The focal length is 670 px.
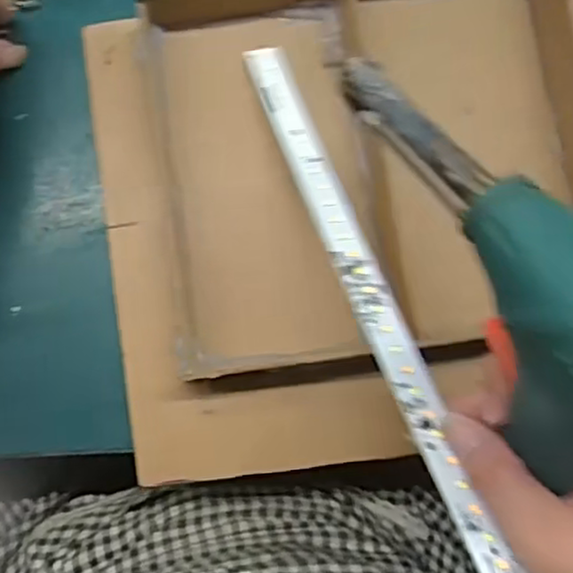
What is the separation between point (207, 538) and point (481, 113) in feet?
0.93

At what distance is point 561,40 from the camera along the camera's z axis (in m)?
0.37

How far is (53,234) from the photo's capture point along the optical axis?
0.36 m

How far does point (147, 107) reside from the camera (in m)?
0.36

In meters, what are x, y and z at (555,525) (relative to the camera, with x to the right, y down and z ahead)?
(0.093, 0.085, 0.263)

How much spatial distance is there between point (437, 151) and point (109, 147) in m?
0.19

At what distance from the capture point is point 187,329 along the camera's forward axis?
35.3 cm

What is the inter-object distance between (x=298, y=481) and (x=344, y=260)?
0.18 m

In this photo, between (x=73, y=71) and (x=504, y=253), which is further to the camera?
(x=73, y=71)

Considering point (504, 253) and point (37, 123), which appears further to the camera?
point (37, 123)

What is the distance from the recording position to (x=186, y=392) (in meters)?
0.35

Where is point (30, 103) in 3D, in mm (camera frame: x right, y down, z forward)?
(-148, -105, 362)

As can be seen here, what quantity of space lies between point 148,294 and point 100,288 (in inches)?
1.06

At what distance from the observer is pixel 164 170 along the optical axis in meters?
0.36

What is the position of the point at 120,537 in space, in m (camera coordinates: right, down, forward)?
(-0.102, 0.148, 0.396)

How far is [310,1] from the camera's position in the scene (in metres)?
0.38

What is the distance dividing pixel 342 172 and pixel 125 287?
132 mm

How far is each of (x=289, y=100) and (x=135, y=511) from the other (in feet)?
0.85

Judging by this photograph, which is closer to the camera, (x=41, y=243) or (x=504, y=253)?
(x=504, y=253)

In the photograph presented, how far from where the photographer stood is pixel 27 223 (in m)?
0.36

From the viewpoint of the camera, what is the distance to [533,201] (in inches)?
8.73
